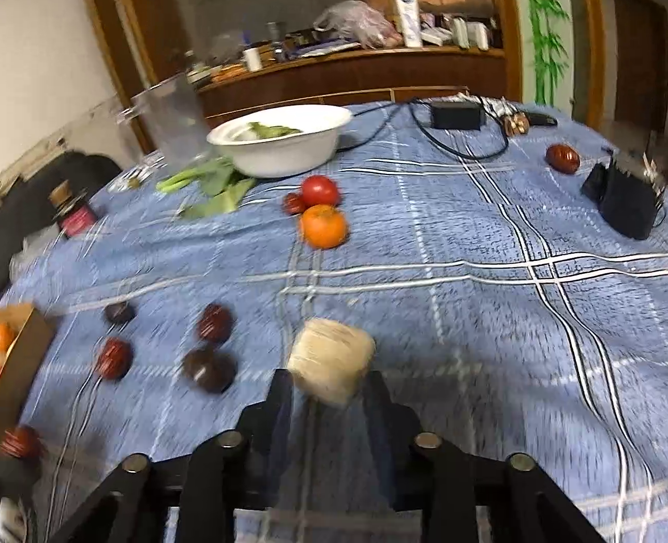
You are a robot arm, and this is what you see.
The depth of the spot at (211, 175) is thirty-five centimetres.
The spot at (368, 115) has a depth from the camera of forty-four centimetres.
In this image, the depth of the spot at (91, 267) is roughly twenty-eight centimetres.
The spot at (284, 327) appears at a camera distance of seventeen centimetres.
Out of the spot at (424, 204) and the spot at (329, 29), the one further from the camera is the spot at (329, 29).
